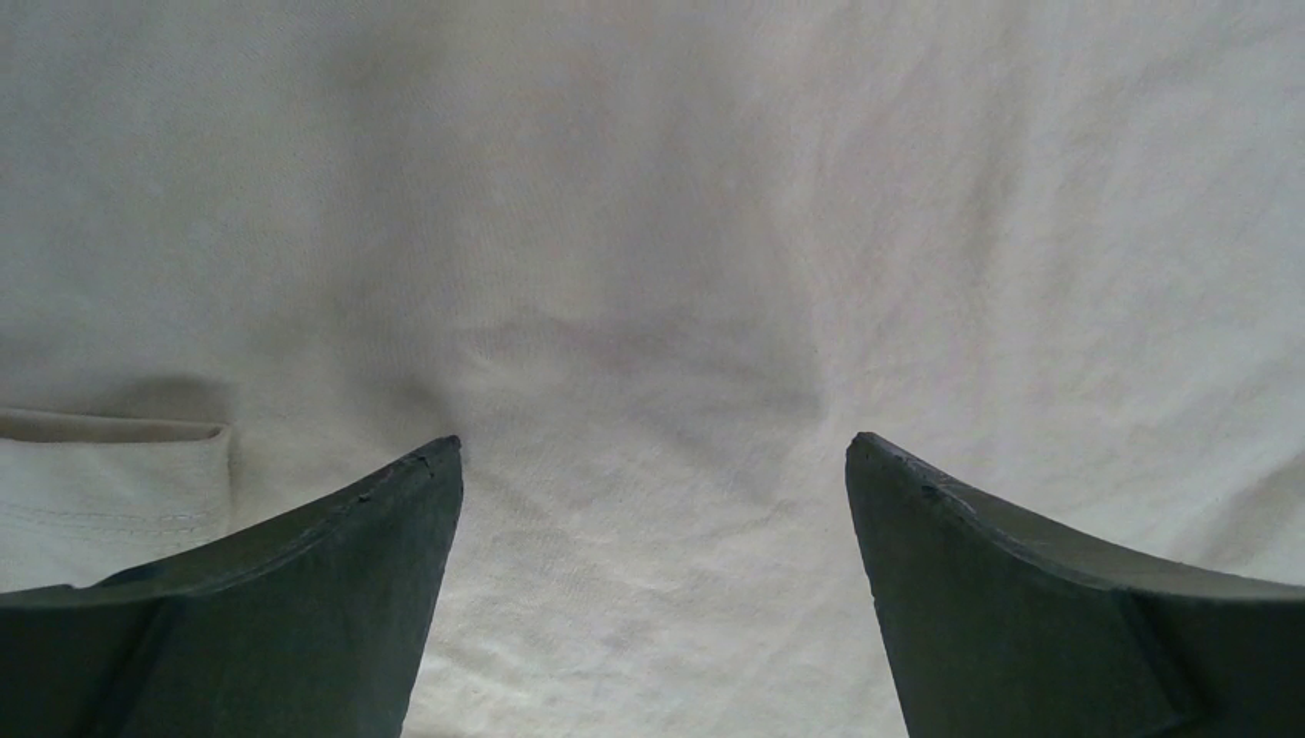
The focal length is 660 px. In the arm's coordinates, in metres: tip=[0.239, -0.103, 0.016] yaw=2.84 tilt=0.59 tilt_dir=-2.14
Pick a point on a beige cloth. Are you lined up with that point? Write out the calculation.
Beige cloth: at (650, 242)
Going straight down, the gripper lands at: (642, 433)
Gap right in the picture ~ 0.003 m
Gap up in the picture ~ 0.046 m
Picture right, in the arm's axes = (cos(yaw), sin(yaw)) = (cos(2.84), sin(2.84)) = (-0.955, 0.297)
Picture up, in the arm's axes = (-sin(yaw), cos(yaw)) = (-0.297, -0.955)
Move = gap right * picture right + gap up * picture up = 0.003 * (-0.955, 0.297) + 0.046 * (-0.297, -0.955) = (-0.017, -0.043) m
Goal = tip + move = (0.239, -0.103) + (-0.017, -0.043) = (0.222, -0.146) m
Length of the move = sqrt((-0.017)**2 + (-0.043)**2) = 0.046 m
Lined up (within 0.02 m)? 0.046 >= 0.02, so no
